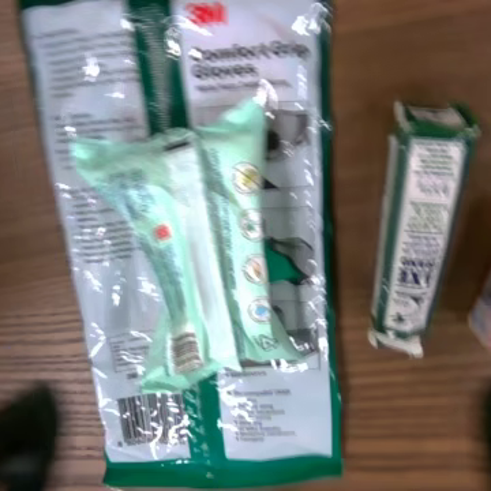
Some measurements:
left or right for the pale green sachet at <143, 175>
left
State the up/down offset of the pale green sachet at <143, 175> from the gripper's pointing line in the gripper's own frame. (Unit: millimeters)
21 millimetres up
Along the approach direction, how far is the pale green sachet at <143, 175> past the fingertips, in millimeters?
around 98 millimetres
